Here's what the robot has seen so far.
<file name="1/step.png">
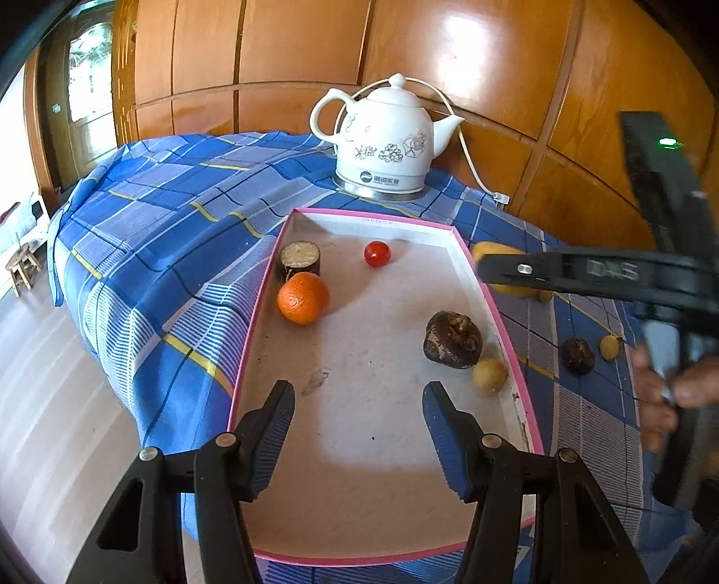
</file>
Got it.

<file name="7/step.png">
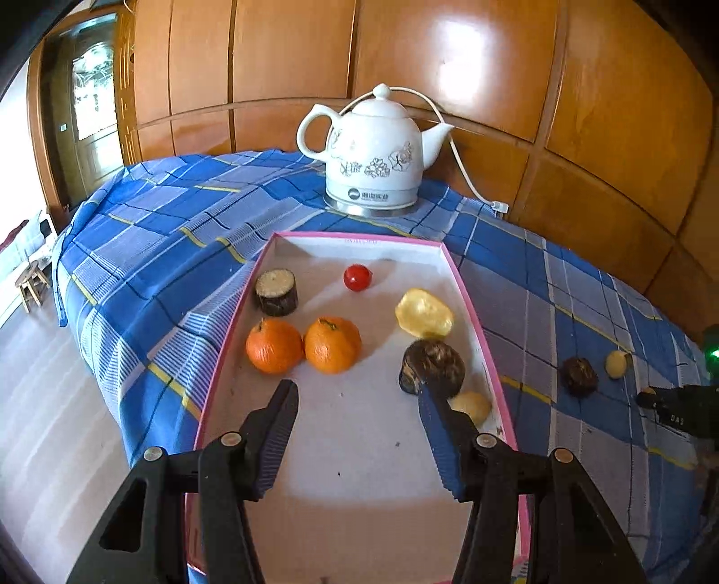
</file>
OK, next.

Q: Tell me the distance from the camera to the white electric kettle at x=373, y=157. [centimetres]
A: Around 32.5 centimetres.
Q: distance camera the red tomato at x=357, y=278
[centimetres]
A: Around 25.1 centimetres.
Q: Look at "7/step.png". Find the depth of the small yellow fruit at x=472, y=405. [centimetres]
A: Around 16.2 centimetres.
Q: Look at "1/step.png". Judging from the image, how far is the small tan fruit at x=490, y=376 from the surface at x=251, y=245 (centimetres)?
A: Around 26.1 centimetres.
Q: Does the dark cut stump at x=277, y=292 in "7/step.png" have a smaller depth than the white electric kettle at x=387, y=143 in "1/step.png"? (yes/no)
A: Yes.
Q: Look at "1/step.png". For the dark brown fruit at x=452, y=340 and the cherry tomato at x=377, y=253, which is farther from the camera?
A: The cherry tomato.
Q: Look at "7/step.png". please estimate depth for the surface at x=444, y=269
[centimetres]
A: Around 28.0 centimetres.
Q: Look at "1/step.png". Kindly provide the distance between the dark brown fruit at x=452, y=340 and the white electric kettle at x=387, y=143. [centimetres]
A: Around 28.6 centimetres.
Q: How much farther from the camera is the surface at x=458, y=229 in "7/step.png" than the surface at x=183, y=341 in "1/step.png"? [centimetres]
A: 19.6 centimetres.
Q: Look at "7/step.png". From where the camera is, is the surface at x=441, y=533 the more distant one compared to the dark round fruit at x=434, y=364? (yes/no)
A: No.
